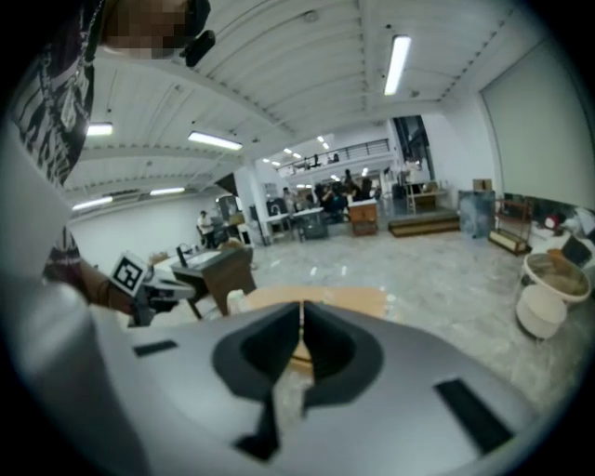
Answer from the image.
**Question:** What's the depth to the surface at (234, 262)? In metres, please. A rough figure will do. Just the number.
**Answer:** 1.2

**Question:** So how far away from us is the table at (344, 298) in this picture? In metres, please. A rough figure will do. Just the number.
**Answer:** 0.8

**Question:** Tell me which of the surface at (362, 241) and the surface at (419, 245) sits nearer to the lens.
**Answer:** surface at (419, 245)

